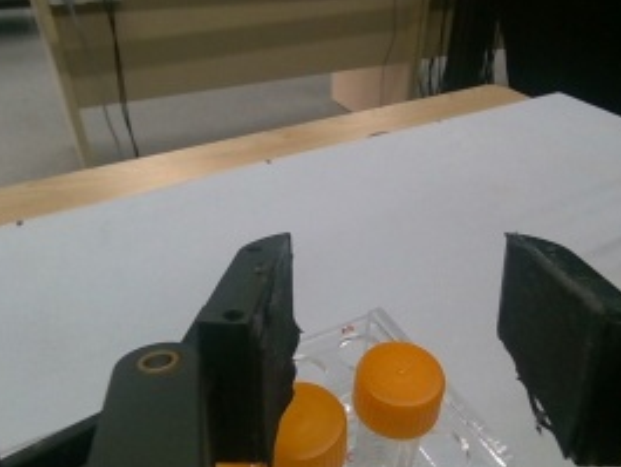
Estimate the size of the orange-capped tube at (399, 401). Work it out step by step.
Physical span ≈ 2.3 cm
Opposite edges: (399, 341), (399, 440)
Span in the image = 440 − 341 = 99 px
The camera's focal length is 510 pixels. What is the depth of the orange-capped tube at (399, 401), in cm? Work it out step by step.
Depth = focal length × physical span / span in the image = 510 × 2.3 / 99 = 11.8 cm
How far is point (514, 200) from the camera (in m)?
0.420
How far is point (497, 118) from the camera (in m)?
0.558
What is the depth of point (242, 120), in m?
2.189
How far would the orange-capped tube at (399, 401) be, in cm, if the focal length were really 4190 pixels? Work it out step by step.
Depth = focal length × physical span / span in the image = 4190 × 2.3 / 99 = 97.3 cm
